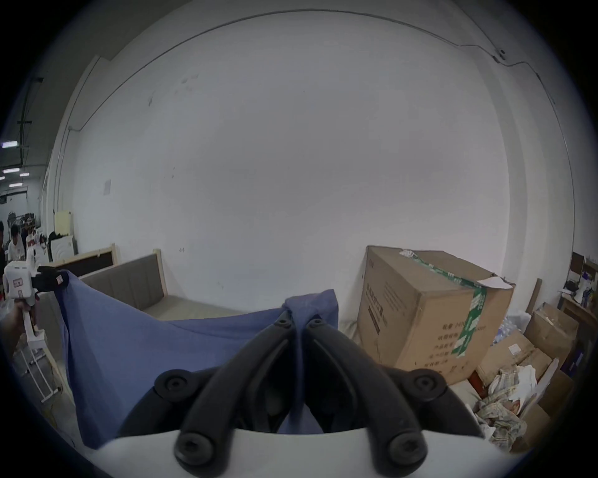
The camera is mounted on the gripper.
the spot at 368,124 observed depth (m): 0.840
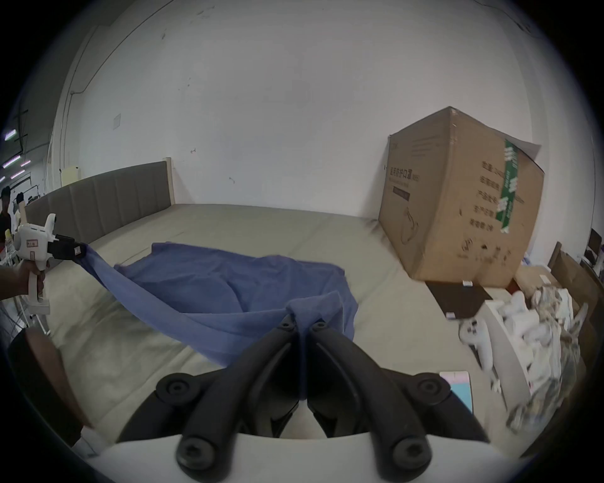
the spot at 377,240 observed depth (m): 0.690
